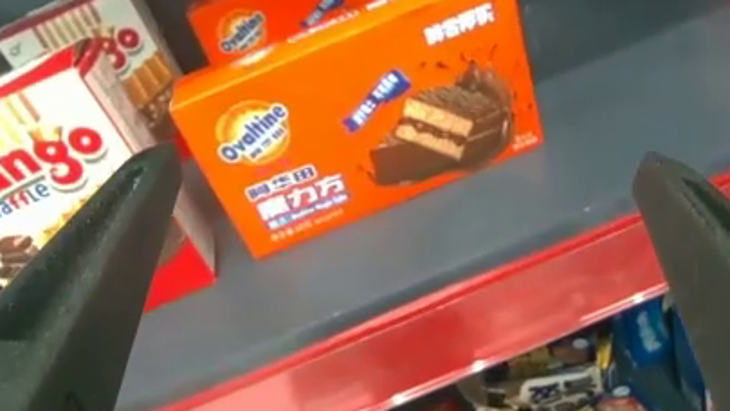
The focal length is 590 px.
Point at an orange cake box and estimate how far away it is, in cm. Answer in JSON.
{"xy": [379, 105], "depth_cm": 29.8}
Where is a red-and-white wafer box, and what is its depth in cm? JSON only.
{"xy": [105, 13], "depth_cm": 40.8}
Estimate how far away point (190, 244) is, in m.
0.316
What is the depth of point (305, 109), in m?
0.292
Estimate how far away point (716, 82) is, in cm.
32.7
